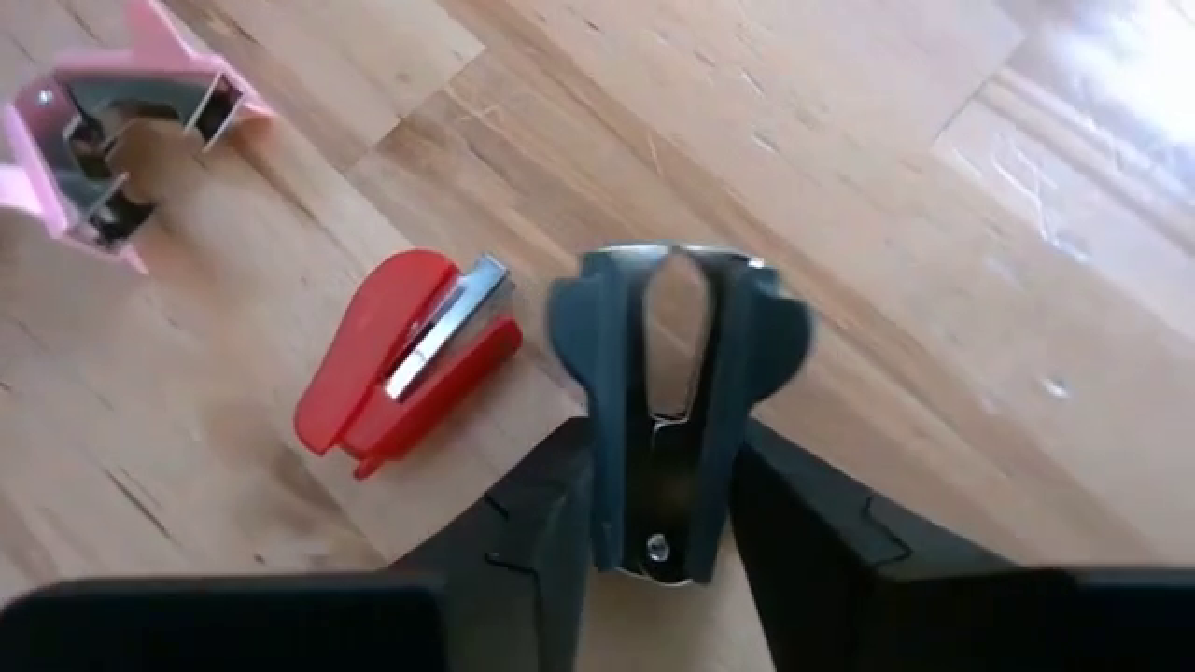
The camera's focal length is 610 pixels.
Input: If this photo were printed on thin paper and held up to a light, would the pink stapler remover look to the right or left of the red mini stapler when seen from the front?
Output: left
Input: If the pink stapler remover gets towed away from the middle of the image, which side goes first, right or left?
Output: left
Input: Scanning the photo bottom row first and moving up, which gets encountered later, the pink stapler remover or the red mini stapler?
Output: the pink stapler remover
Input: If a printer prints this photo starting from its bottom edge, which of the red mini stapler or the pink stapler remover gets printed first?
Output: the red mini stapler
